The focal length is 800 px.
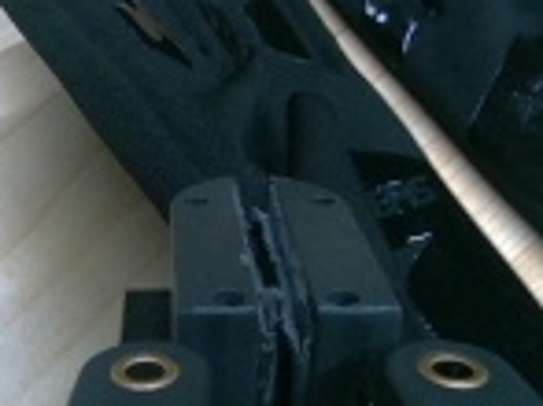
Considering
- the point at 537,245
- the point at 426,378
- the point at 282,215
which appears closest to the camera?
the point at 426,378

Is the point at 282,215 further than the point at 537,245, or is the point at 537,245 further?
the point at 537,245

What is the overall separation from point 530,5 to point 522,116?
0.04 meters

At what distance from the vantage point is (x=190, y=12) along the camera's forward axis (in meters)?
0.18

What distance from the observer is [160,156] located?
0.417 ft

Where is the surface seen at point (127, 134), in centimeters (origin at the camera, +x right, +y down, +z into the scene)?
(-2.3, -1.1, 12.8)

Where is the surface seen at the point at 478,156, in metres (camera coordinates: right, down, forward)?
(0.050, -0.011, 0.203)

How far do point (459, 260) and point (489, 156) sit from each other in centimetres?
3.8

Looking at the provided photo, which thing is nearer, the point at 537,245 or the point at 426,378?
the point at 426,378

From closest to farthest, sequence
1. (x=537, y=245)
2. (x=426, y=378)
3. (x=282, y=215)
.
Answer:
(x=426, y=378) < (x=282, y=215) < (x=537, y=245)

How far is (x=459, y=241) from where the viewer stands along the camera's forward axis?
178 mm

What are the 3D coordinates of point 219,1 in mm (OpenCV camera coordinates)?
(-12, -46, 187)

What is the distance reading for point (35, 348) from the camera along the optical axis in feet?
0.46

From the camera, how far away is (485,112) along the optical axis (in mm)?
206

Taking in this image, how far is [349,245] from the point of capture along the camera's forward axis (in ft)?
0.32

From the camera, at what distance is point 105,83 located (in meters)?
0.13

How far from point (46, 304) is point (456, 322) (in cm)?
8.3

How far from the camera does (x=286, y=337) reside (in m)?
0.09

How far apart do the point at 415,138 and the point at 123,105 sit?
8.5cm

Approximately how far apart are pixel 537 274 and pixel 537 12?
0.255 ft

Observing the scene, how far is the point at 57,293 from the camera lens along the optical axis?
148 millimetres
